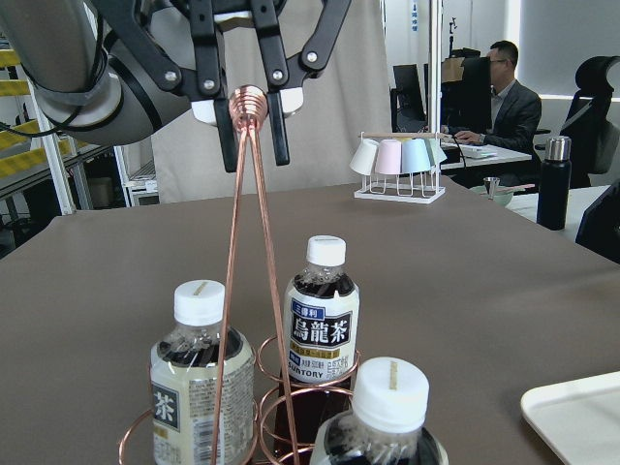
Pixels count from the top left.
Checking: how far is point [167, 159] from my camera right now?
1934 mm
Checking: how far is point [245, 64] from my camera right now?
1871 mm
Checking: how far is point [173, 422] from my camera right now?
262 mm
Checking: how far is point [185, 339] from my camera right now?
262 mm
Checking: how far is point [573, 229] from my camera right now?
1192 mm
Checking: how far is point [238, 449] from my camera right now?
288 mm
